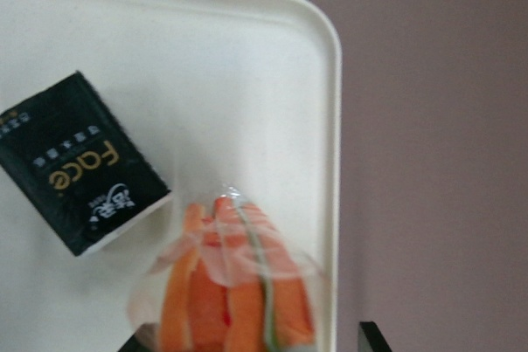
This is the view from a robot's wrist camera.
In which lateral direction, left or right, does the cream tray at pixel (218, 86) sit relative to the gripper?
Left
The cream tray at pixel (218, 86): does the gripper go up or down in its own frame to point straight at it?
Up
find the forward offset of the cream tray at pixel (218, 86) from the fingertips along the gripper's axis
2.5 in
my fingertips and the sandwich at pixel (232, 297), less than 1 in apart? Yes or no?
No
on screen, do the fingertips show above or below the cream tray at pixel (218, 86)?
Below
